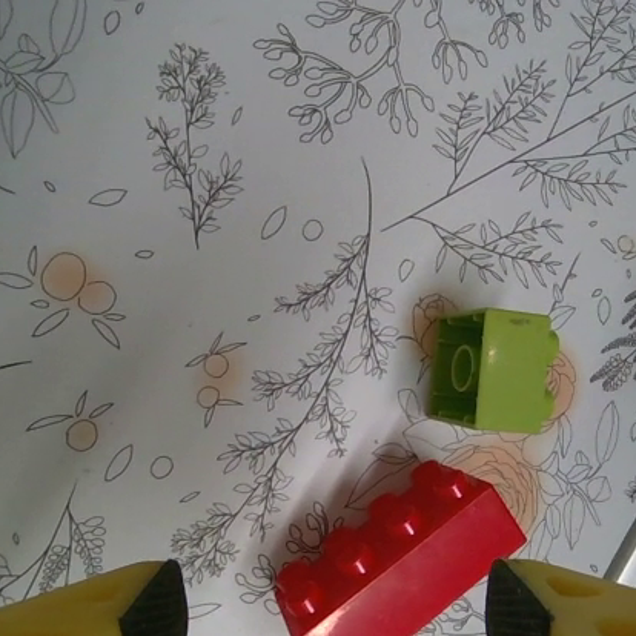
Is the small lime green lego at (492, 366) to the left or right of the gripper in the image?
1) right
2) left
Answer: 1)
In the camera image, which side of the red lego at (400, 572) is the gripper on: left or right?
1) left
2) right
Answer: 1)
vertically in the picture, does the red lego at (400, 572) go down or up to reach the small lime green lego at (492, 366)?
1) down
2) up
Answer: 2)
